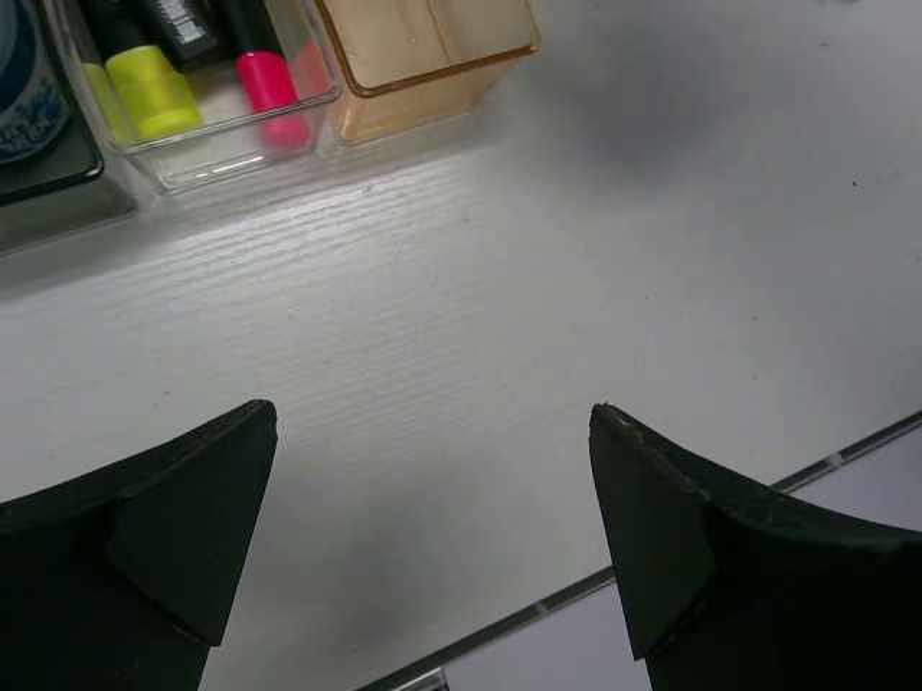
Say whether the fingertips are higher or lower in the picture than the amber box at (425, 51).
The fingertips are lower in the picture.
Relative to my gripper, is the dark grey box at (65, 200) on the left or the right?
It's left for the dark grey box at (65, 200).
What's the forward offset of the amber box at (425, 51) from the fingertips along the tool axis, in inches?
The amber box at (425, 51): 8.0 inches.
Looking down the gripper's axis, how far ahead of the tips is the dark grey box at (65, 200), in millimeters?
Roughly 76 millimeters ahead of the tips.
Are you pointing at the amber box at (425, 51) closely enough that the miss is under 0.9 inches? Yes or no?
Yes
